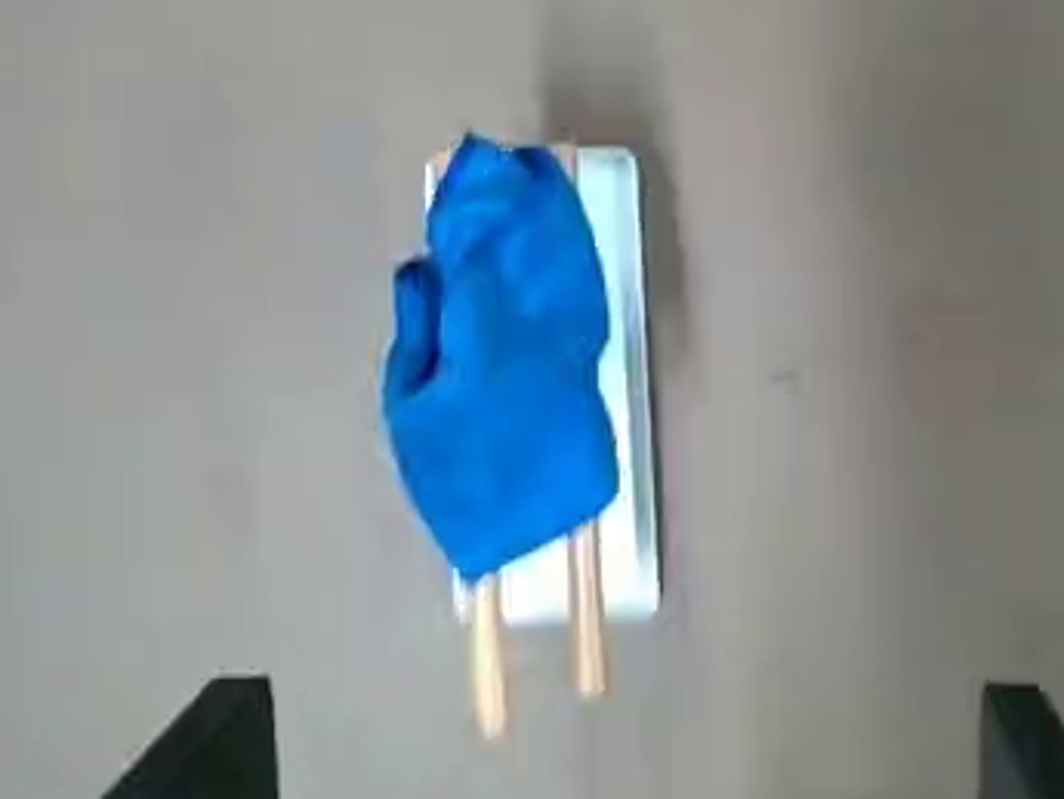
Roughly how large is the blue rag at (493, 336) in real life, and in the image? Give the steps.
Physical span ~ 16.3 cm
Edges: (481, 139), (508, 564)
Span in pixels = sqrt((508 - 481)**2 + (564 - 139)**2) = 426 px
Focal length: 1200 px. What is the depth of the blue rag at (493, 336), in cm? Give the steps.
Distance = focal length * physical span / span in pixels = 1200 * 16.3 / 426 = 45.9 cm
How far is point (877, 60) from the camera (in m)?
0.602
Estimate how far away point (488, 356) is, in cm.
44.0
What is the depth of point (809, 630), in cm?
63.0
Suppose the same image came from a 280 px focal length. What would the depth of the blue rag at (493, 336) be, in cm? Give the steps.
Distance = focal length * physical span / span in pixels = 280 * 16.3 / 426 = 10.7 cm
